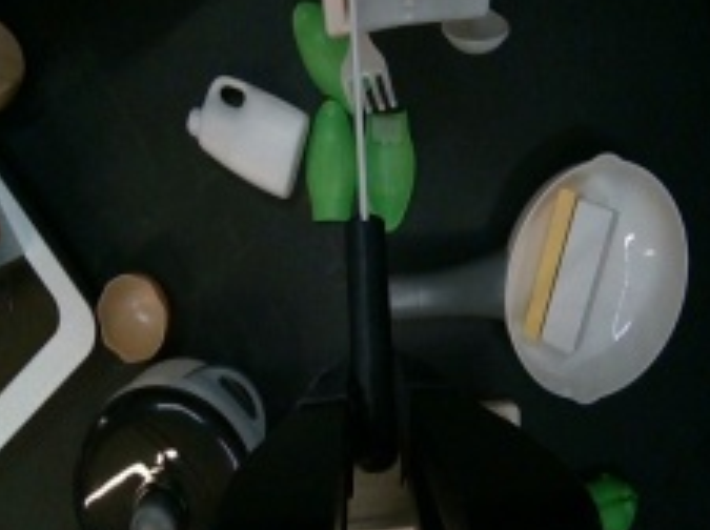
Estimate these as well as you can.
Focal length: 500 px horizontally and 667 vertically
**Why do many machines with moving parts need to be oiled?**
Oil reduces friction between the parts, so they wear less and run more smoothly.

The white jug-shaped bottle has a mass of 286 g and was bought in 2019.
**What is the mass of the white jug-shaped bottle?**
286 g

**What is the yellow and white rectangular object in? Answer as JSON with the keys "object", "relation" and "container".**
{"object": "yellow and white rectangular object", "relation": "in", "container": "white pan with a grey handle"}

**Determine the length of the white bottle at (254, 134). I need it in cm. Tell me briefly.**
Roughly 6.5 cm at its longest.

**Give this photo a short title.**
Toy kitchen items on a dark surface

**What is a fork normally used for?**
Picking up food to eat

